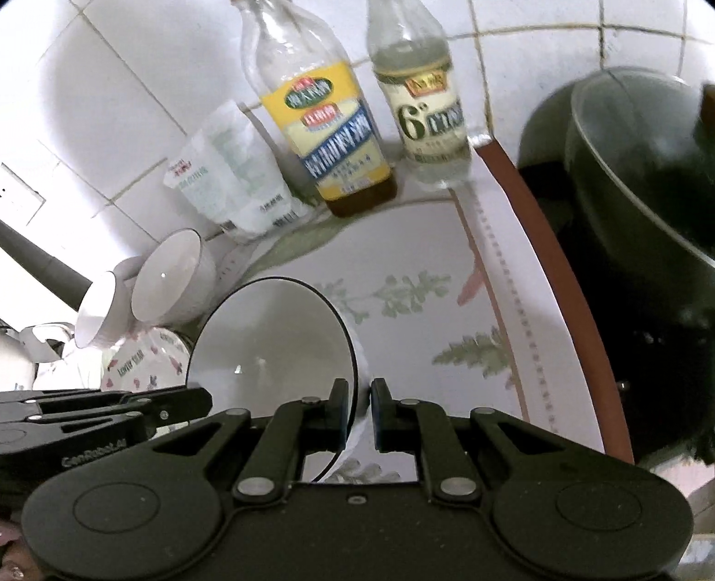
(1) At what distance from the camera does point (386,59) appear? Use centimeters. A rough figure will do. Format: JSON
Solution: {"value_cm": 23}
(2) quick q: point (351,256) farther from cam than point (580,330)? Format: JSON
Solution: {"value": true}
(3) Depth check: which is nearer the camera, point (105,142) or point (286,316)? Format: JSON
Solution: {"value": "point (286,316)"}
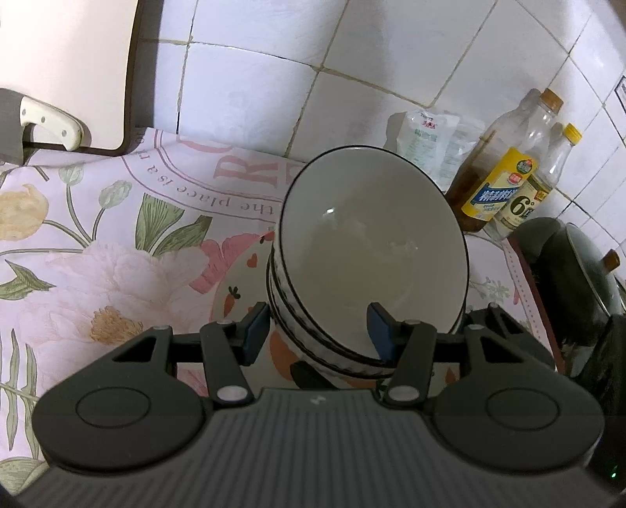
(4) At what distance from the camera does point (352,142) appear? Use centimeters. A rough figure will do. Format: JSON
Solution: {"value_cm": 37}
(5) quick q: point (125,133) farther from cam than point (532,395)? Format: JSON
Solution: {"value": true}
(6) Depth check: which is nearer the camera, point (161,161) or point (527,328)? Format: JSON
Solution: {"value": "point (161,161)"}
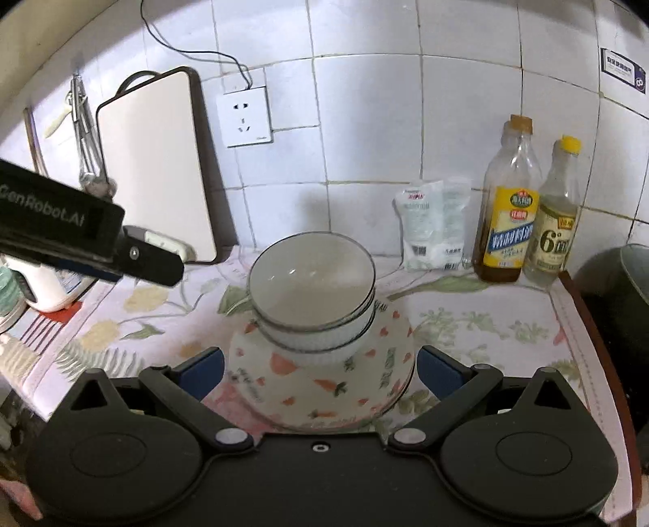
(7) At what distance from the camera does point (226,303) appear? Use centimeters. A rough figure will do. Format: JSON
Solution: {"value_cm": 46}
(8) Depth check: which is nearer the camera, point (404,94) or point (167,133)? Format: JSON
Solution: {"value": "point (404,94)"}
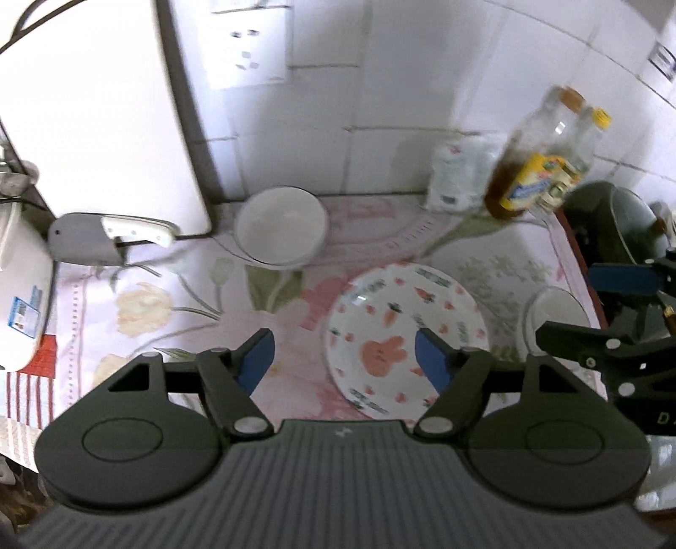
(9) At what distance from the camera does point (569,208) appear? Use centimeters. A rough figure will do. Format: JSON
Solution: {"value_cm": 60}
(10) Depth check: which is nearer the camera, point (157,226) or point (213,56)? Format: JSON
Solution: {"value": "point (213,56)"}
